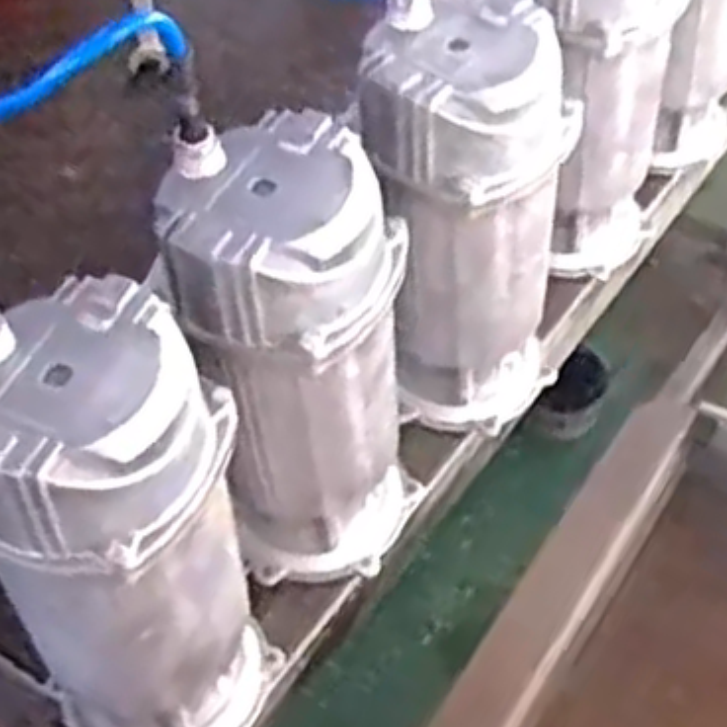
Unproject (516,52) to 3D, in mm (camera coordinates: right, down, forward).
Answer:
(91, -185, 754)

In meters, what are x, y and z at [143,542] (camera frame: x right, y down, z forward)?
(-0.103, 0.083, 0.608)

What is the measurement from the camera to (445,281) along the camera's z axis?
0.832 m

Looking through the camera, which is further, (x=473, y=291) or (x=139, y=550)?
(x=473, y=291)

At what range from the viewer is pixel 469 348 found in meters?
0.867

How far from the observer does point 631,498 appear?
3.019ft

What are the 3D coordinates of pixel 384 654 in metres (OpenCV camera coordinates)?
(0.027, 0.361, 1.615)

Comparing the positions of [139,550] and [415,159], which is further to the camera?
[415,159]

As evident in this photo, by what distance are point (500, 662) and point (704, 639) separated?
0.246 metres

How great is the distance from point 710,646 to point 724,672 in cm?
2.1

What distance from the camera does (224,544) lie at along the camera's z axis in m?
0.679

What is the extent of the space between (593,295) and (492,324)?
0.763 feet

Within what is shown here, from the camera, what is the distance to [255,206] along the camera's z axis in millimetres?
666

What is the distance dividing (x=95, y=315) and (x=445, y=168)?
242mm

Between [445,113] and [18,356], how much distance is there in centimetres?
27.9

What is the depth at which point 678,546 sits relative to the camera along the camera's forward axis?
99.4 cm

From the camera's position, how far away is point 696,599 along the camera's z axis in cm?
99.1

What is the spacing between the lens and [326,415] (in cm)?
73.1

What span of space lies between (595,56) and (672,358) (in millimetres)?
1039

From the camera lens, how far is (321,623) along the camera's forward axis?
84.9 cm
